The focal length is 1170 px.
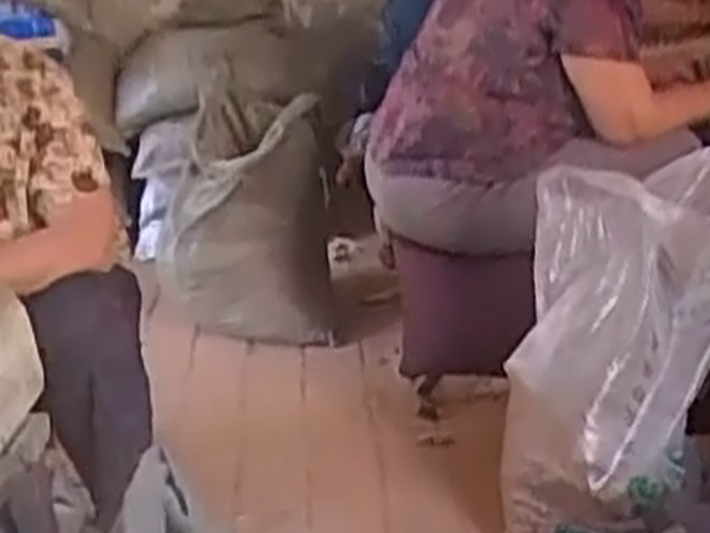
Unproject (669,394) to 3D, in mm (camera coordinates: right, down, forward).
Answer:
(427, 173, 1552)

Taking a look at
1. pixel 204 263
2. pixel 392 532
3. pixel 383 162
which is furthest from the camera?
pixel 204 263

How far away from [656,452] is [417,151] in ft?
2.106

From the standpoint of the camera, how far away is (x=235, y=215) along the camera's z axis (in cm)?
243.5

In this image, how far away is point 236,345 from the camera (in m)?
2.469

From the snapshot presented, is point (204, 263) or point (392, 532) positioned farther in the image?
point (204, 263)

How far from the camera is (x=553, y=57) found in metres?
1.782

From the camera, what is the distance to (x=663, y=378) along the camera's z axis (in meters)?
1.552

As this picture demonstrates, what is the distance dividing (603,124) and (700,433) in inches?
19.76

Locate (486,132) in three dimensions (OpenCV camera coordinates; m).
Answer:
(0.209, -0.212, 1.854)

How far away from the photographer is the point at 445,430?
6.554 feet

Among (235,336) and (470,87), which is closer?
(470,87)

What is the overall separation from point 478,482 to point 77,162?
0.782 m

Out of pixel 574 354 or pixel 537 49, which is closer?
pixel 574 354

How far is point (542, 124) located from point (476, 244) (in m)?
0.224

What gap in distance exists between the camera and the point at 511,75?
6.084 feet

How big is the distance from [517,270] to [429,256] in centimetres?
20.8

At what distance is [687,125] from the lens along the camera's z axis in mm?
1852

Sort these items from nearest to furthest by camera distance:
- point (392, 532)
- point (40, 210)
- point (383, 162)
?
1. point (40, 210)
2. point (392, 532)
3. point (383, 162)

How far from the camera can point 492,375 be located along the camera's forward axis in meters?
2.099

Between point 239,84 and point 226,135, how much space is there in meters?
0.122

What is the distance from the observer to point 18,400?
127.4 cm

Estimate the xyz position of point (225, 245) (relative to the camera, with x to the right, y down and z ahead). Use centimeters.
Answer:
(-26.8, -4.2, 245.0)
